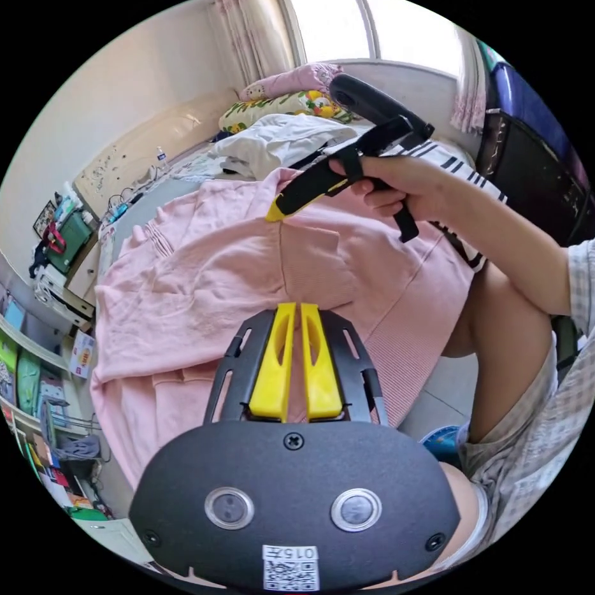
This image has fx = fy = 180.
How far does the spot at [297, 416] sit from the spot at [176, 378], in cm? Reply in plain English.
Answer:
Approximately 15.0 centimetres.
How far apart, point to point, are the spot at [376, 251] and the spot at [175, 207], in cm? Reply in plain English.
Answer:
About 64.1 centimetres, straight-line.
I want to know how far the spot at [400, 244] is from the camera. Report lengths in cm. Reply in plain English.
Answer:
Looks like 23.7 centimetres.
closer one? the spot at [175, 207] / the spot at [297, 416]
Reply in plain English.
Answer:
Looks like the spot at [297, 416].
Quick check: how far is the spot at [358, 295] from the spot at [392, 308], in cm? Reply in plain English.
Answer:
It's about 4.5 centimetres.
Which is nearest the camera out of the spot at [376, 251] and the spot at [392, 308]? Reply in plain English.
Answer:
Pretty sure it's the spot at [392, 308].
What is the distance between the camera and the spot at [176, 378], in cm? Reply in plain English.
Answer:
Looks like 17.4 centimetres.
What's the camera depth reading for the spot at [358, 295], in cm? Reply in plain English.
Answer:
About 21.2 centimetres.
